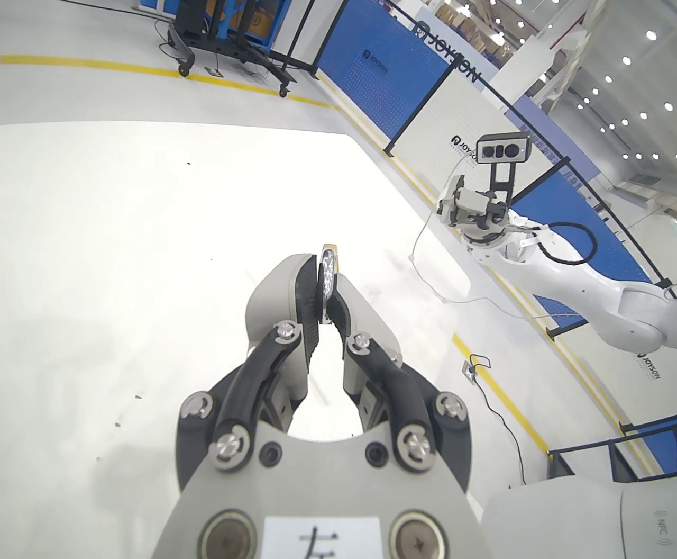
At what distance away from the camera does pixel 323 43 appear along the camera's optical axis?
117.79 inches

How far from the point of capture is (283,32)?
2608 mm

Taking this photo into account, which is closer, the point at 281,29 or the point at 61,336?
the point at 61,336

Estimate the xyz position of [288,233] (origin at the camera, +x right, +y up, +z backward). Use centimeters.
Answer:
(-6.5, 7.6, -40.6)

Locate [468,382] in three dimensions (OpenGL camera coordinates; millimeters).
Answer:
(916, -671, -1624)

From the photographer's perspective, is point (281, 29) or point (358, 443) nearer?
point (358, 443)

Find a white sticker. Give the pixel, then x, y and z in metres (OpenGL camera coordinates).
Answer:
(320, 538), at (-0.002, -0.051, -0.047)

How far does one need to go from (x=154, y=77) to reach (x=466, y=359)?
2.841m

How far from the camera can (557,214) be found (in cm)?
245.0

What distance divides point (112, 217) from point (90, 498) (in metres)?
0.254

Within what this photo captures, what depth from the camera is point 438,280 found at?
2.053 feet

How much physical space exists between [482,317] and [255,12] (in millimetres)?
3612

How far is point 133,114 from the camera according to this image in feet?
4.283

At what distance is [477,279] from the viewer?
2.561m

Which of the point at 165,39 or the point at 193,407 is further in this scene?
the point at 165,39

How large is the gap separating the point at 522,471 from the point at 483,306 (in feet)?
4.246

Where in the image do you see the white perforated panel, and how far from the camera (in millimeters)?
(466, 140), 2614 millimeters

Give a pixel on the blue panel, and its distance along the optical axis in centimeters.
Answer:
(380, 58), 273.7 centimeters

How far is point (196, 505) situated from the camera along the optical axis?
50 mm

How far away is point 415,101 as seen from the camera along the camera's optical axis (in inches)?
107.63
